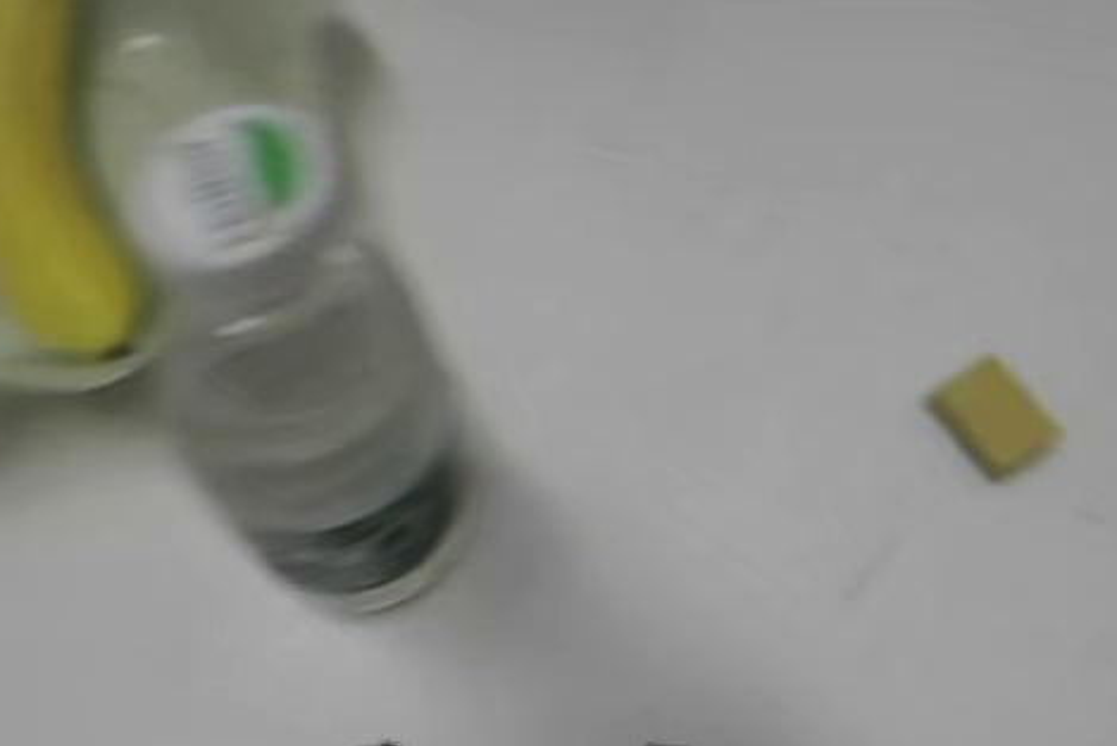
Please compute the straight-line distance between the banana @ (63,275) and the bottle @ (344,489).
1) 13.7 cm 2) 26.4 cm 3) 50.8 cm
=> 1) 13.7 cm
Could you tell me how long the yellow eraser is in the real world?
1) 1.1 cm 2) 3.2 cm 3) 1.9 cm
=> 2) 3.2 cm
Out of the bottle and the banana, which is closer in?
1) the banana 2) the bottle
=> 2) the bottle
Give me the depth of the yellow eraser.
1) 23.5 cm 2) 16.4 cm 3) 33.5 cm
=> 3) 33.5 cm
